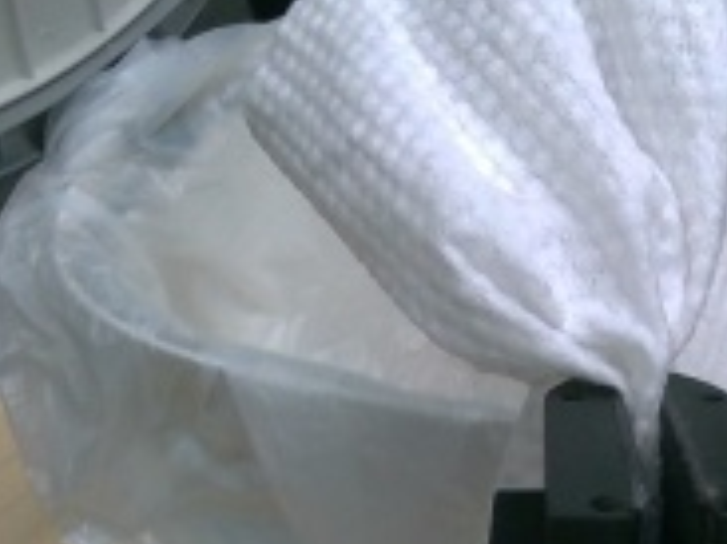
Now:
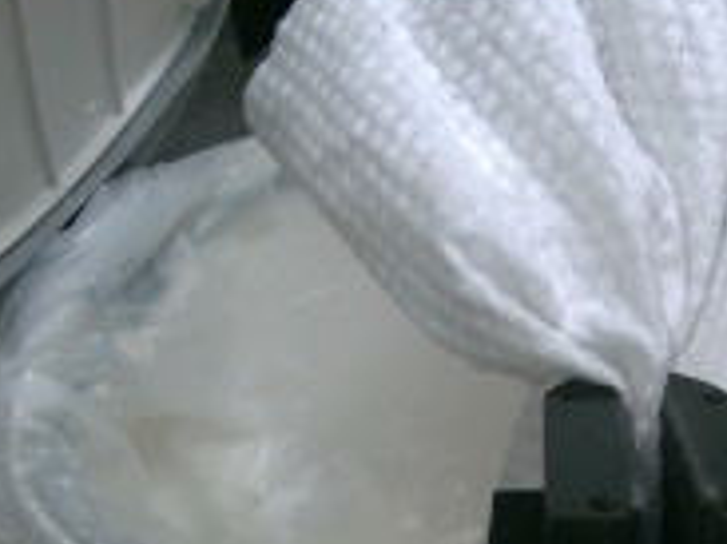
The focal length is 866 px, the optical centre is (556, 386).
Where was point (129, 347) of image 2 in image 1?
[161, 182]
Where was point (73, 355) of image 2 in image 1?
[112, 180]
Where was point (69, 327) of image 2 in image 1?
[110, 152]
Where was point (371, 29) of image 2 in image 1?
moved
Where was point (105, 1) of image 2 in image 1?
out of view
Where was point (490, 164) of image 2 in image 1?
moved
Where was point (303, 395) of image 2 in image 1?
[316, 278]
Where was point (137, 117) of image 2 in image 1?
out of view
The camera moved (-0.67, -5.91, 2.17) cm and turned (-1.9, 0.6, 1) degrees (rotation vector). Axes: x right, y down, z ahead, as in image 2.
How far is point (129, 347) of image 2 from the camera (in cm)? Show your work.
Match in image 1: (161, 182)
Lens distortion: small
Corrected for the turn = (161, 182) rotated by (1.9, -0.6, -1) degrees = (143, 157)
Parallax in y = 157 - 347 = -190 px
Pixels from centre = 157 - 386 = -229 px
Depth = (focal length · move down - pixels from centre · move ahead) / parallax = (866 · (-5.91) - (-229) · 2.17) / (-190) = (-5118.06 - (-496.93)) / (-190) = -4621.13 / (-190) = 24.3 cm
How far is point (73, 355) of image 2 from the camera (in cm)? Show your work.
Match in image 1: (112, 180)
Lens distortion: small
Corrected for the turn = (112, 180) rotated by (1.9, -0.6, -1) degrees = (93, 156)
Parallax in y = 156 - 355 = -199 px
Pixels from centre = 156 - 386 = -230 px
Depth = (focal length · move down - pixels from centre · move ahead) / parallax = (866 · (-5.91) - (-230) · 2.17) / (-199) = (-5118.06 - (-499.1)) / (-199) = -4618.96 / (-199) = 23.2 cm
